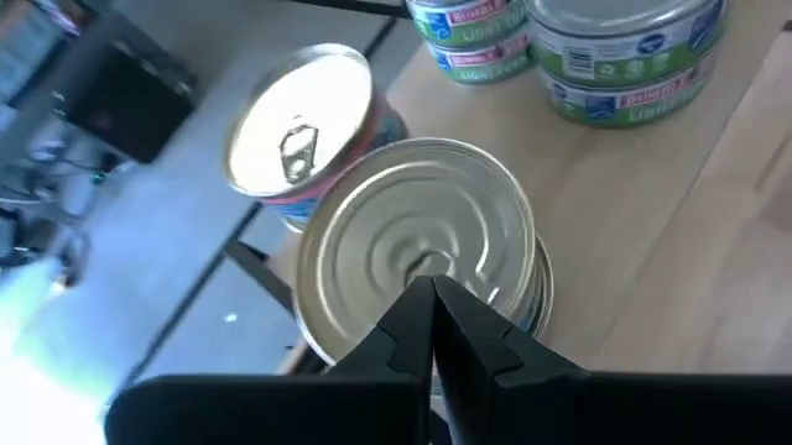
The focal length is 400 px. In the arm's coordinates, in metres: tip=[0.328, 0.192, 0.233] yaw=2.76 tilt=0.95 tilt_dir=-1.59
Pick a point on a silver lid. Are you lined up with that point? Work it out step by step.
Silver lid: at (301, 122)
Going straight down, the gripper lands at: (514, 359)
Offset right in the image ≈ -0.063 m
Offset up in the image ≈ 0.095 m
Image right, in the arm's axes = (cos(yaw), sin(yaw)) = (cos(2.76), sin(2.76)) = (-0.928, 0.372)
Image up, in the arm's axes = (-sin(yaw), cos(yaw)) = (-0.372, -0.928)
Move = offset right · image right + offset up · image up = -0.063 · (-0.928, 0.372) + 0.095 · (-0.372, -0.928) = (0.023, -0.112) m
Target = tip + move = (0.328, 0.192) + (0.023, -0.112) = (0.351, 0.080) m
Length of the move = √(0.023² + (-0.112)²) = 0.114 m
Lined up (within 0.02 m)? 0.114 ≥ 0.02, so no
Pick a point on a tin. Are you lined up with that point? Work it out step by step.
Tin: at (609, 43)
Going straight down, the gripper lands at: (514, 359)
Offset right in the image ≈ 0.067 m
Offset up in the image ≈ 0.104 m
Image right, in the arm's axes = (cos(yaw), sin(yaw)) = (cos(2.76), sin(2.76)) = (-0.928, 0.372)
Image up, in the arm's axes = (-sin(yaw), cos(yaw)) = (-0.372, -0.928)
Move = offset right · image right + offset up · image up = 0.067 · (-0.928, 0.372) + 0.104 · (-0.372, -0.928) = (-0.101, -0.072) m
Target = tip + move = (0.328, 0.192) + (-0.101, -0.072) = (0.227, 0.120) m
Length of the move = √((-0.101)² + (-0.072)²) = 0.124 m
Lined up (within 0.02 m)? 0.124 ≥ 0.02, so no
